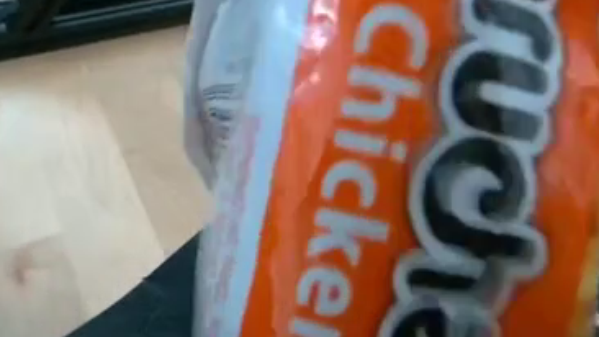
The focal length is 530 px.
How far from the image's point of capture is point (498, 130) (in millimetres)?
53

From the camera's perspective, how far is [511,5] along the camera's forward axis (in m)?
0.054

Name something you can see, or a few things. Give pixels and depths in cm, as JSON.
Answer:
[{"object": "orange Maruchan packet", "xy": [436, 185], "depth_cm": 5.3}]

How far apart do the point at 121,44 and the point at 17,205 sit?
18.6cm

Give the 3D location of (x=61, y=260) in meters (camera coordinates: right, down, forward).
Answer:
(-0.122, 0.048, 0.265)

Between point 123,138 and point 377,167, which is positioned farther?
point 123,138

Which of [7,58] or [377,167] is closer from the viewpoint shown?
[377,167]

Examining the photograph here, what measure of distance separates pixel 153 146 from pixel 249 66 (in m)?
0.288

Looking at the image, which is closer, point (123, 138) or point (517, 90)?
point (517, 90)

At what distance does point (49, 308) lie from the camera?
0.244 meters

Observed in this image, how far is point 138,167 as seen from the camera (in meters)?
0.320

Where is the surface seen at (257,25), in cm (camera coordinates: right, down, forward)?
(-0.5, -1.6, 6.0)

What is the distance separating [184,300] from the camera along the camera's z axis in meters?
0.069

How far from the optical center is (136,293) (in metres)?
0.071

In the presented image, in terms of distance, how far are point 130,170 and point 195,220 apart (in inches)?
2.28

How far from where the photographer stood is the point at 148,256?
0.272 metres

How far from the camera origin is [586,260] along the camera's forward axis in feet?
0.178
